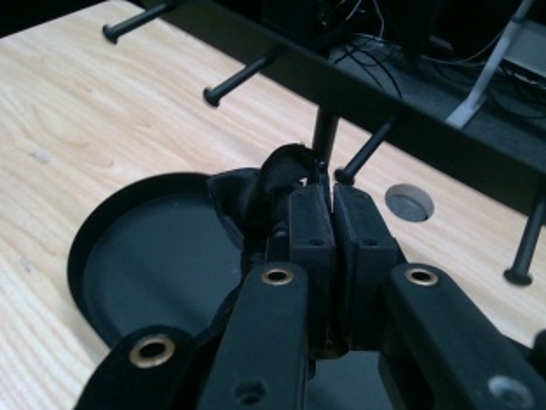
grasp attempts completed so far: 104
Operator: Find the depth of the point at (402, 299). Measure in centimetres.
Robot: About 6.7 centimetres.
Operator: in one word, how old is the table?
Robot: unknown
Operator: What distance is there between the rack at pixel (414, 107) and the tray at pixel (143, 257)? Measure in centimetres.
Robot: About 24.9 centimetres.
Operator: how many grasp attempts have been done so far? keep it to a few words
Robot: 104 grasp attempts
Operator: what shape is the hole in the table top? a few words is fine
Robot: round
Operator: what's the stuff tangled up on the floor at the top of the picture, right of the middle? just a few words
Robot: some cables
